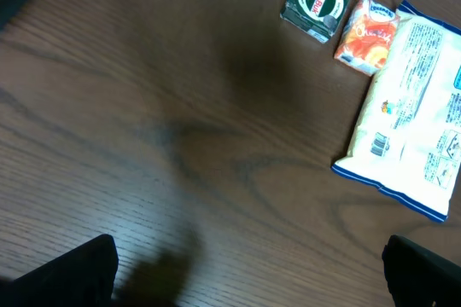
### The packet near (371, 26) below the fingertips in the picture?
No.

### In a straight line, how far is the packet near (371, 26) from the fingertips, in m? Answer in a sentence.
From the fingertips, the distance to the packet near (371, 26) comes to 0.303 metres.

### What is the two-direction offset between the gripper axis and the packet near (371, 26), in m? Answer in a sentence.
In the tool frame, pointing the fingers straight at the packet near (371, 26) calls for a shift of 0.136 metres right and 0.066 metres up.

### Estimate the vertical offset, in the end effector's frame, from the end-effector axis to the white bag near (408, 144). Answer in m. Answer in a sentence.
The up/down offset of the white bag near (408, 144) from the tool axis, in the end effector's frame, is 0.048 metres down.

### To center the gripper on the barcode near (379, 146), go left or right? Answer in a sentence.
To line up with the barcode near (379, 146), the gripper must shift right.

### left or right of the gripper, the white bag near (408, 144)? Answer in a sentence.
Relative to my fingers, the white bag near (408, 144) is on my right.

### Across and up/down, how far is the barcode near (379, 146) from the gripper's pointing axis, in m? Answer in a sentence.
The sideways and vertical offset from the gripper's axis to the barcode near (379, 146) is 0.141 metres right and 0.050 metres down.

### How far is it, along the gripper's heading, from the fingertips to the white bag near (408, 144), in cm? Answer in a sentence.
The along-axis distance from the fingertips to the white bag near (408, 144) works out to 19.9 centimetres.

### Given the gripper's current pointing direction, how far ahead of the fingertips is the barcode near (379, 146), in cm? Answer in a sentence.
Moving straight along its axis, the tool tip reaches the level of the barcode near (379, 146) after 19.8 centimetres.

